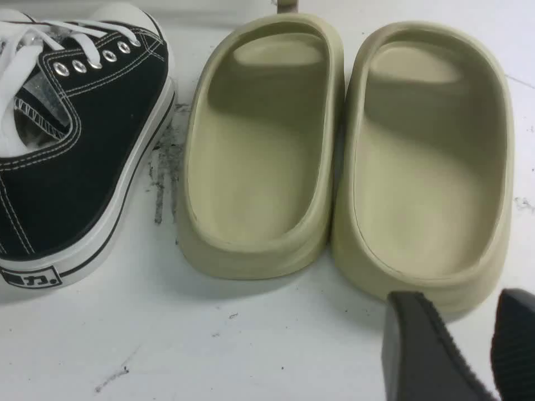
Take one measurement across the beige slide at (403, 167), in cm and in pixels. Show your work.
Actual size ≈ 8.9 cm
Edges: (344, 161), (512, 180)
Size in the image = √((512 − 344)² + (180 − 161)²) = 169 px
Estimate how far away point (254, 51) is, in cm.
33.8
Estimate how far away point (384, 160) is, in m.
0.311
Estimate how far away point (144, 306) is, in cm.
26.7
